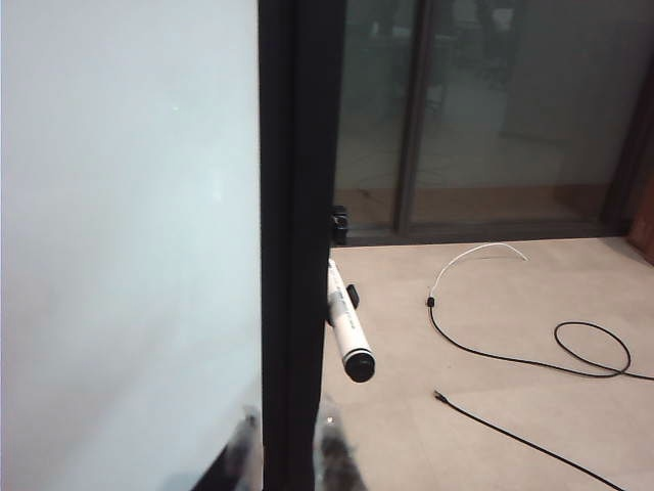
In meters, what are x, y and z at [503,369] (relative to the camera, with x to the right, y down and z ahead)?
(0.538, 0.397, 1.472)

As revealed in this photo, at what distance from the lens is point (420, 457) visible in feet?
3.810

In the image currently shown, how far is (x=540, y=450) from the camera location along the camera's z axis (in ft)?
3.960

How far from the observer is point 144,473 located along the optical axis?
12.40 inches

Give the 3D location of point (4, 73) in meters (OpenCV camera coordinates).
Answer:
(-0.139, -0.072, 0.197)

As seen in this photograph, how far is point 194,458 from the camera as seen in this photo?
1.039 feet

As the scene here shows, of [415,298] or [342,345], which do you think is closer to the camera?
[342,345]

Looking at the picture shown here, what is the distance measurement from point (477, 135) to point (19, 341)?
1995mm

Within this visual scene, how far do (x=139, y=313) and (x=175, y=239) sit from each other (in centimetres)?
5.1

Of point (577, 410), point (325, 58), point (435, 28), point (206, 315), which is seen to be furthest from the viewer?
point (435, 28)

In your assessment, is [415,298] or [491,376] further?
[415,298]

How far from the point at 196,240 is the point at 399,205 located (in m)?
1.892

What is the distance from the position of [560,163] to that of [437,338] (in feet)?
3.718

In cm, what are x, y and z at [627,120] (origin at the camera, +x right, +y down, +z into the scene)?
(133.0, -55.8, 210.2)

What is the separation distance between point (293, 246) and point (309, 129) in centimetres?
6.1

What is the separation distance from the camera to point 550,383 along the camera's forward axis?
4.706ft

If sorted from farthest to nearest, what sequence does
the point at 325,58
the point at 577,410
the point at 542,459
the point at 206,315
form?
the point at 577,410, the point at 542,459, the point at 206,315, the point at 325,58

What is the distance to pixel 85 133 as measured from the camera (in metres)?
0.213

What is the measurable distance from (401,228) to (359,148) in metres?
0.434

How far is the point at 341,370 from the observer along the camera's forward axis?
1414 millimetres

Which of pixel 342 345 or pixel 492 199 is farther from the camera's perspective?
pixel 492 199

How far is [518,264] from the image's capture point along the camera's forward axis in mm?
2105

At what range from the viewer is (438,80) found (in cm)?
186.1
